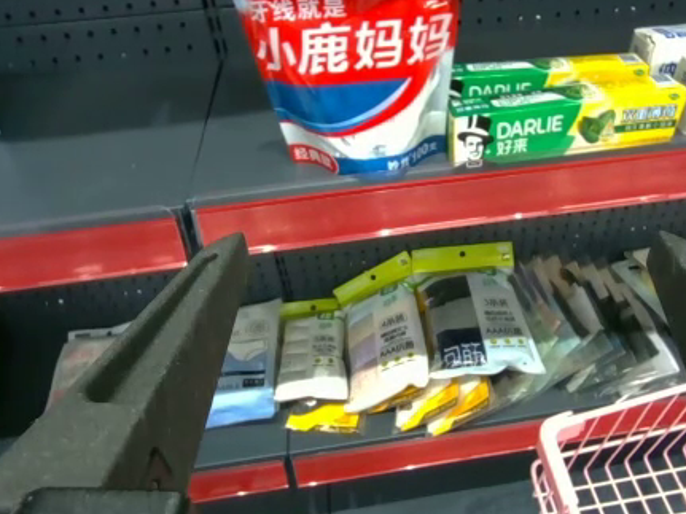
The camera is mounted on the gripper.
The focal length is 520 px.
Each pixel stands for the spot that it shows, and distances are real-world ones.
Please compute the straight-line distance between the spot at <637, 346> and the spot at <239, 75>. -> 66.1 cm
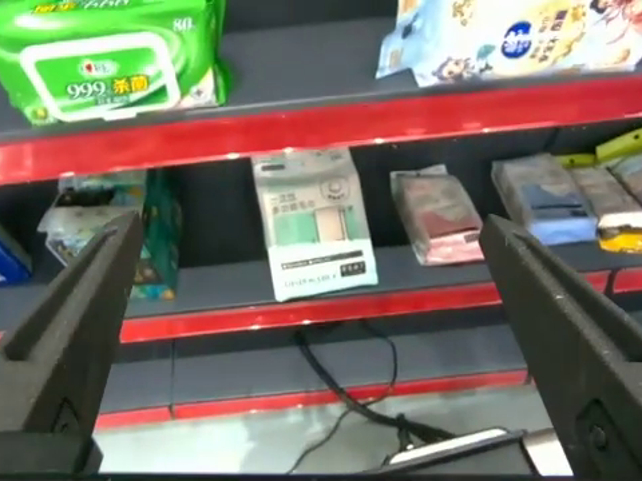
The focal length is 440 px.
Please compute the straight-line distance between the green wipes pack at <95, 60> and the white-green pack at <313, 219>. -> 43.4 cm
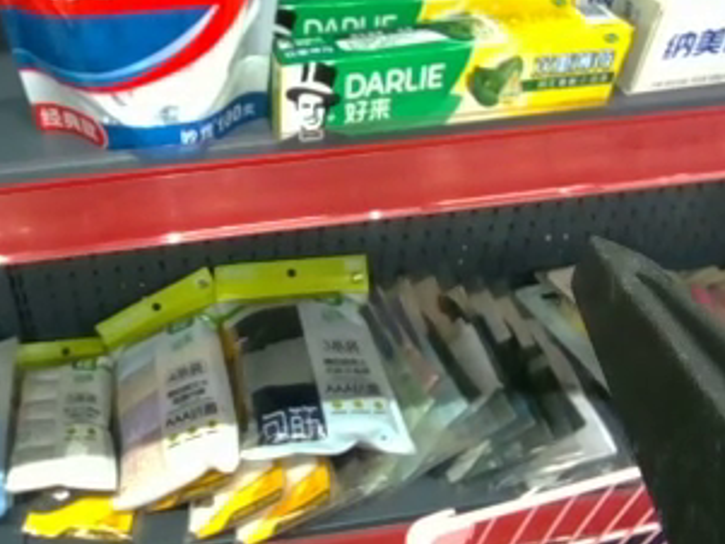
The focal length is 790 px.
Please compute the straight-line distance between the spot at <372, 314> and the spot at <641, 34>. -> 41.6 cm
